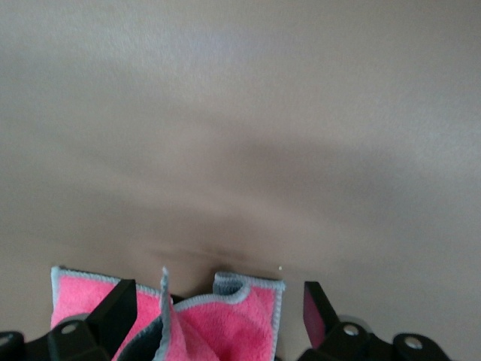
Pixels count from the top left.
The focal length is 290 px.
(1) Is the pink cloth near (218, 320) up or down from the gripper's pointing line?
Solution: down
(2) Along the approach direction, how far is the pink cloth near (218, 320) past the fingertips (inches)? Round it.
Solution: 1 inch
